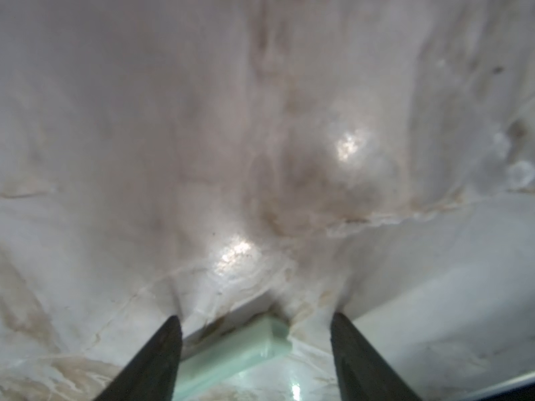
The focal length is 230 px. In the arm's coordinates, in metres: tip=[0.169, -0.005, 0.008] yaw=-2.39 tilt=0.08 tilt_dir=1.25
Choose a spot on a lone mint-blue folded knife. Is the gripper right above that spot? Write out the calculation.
Lone mint-blue folded knife: at (236, 353)
Spot straight below the gripper: (258, 327)
Error right in the image ≈ -0.010 m
Error up in the image ≈ -0.010 m
Image right, in the arm's axes = (cos(yaw), sin(yaw)) = (cos(-2.39), sin(-2.39)) = (-0.731, -0.683)
Image up, in the arm's axes = (-sin(yaw), cos(yaw)) = (0.683, -0.731)
Move = error right * image right + error up * image up = -0.010 * (-0.731, -0.683) + (-0.010) * (0.683, -0.731) = (0.000, 0.014) m
Goal = tip + move = (0.169, -0.005) + (0.000, 0.014) = (0.169, 0.009) m
Distance to move = sqrt(0.000^2 + 0.014^2) = 0.014 m
Lined up (within 0.02 m)? 0.014 < 0.02, so yes
